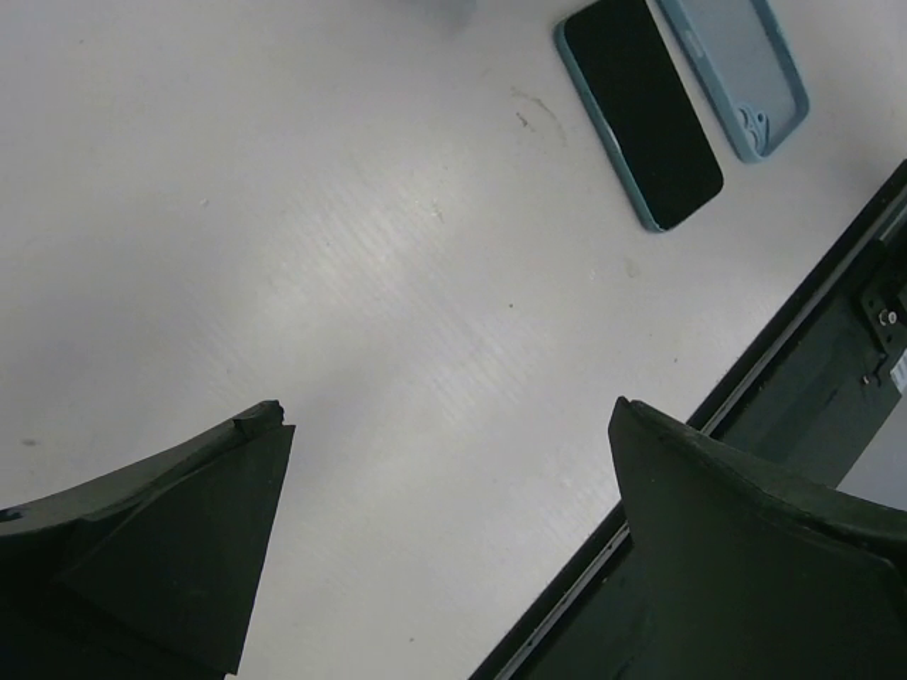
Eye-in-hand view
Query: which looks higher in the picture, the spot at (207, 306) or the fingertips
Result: the spot at (207, 306)
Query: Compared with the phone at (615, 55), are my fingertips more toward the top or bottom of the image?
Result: bottom
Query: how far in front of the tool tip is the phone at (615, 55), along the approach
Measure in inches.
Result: 11.3
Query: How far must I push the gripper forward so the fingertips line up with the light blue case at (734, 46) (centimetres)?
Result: 33.3
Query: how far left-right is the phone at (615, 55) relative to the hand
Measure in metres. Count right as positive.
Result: 0.099
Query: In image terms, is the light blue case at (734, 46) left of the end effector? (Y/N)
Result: N
